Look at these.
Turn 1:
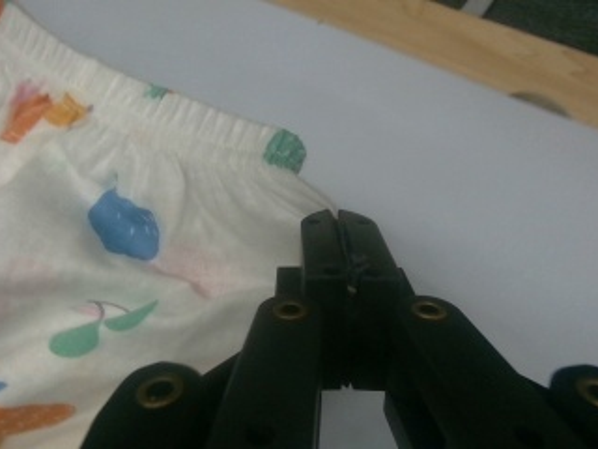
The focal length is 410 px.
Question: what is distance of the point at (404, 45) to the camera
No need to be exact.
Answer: 29 centimetres

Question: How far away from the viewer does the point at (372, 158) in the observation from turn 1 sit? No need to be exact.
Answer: 21 centimetres

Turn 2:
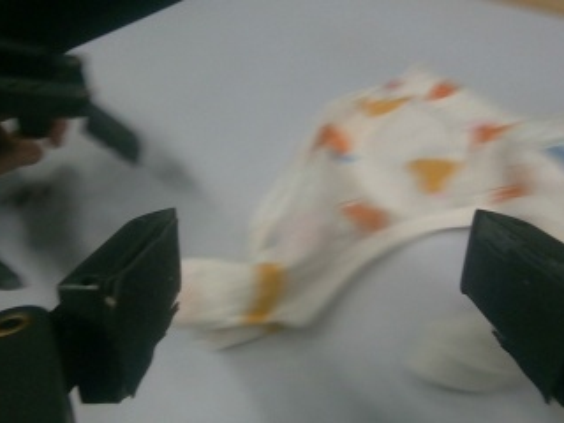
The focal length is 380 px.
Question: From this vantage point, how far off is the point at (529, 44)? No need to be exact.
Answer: 32 centimetres

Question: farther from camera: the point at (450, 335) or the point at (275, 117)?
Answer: the point at (275, 117)

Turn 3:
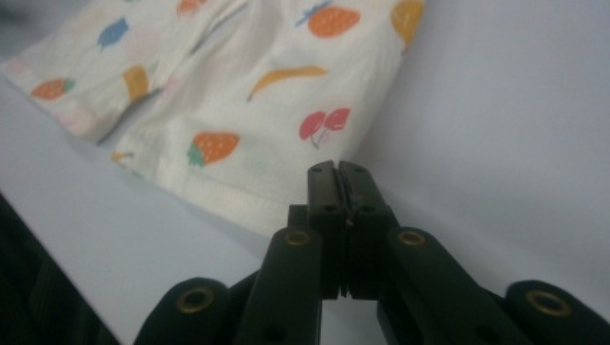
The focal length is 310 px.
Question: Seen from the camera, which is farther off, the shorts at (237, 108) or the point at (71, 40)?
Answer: the point at (71, 40)

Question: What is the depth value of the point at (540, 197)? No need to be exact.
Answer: 13 centimetres

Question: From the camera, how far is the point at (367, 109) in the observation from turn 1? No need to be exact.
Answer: 23 centimetres

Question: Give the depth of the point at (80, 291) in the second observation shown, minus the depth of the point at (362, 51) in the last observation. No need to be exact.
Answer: -10 centimetres

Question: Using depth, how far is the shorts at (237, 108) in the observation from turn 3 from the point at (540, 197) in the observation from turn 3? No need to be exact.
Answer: 15 centimetres

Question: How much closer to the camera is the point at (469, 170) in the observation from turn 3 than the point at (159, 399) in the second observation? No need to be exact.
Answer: 5 centimetres

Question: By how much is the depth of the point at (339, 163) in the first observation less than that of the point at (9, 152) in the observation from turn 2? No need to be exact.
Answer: 4 centimetres

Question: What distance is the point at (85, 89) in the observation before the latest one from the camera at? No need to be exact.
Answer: 22 centimetres

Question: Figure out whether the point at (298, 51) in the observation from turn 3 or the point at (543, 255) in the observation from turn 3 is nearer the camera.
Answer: the point at (543, 255) in the observation from turn 3

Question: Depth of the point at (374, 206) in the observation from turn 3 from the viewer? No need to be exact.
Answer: 8 centimetres

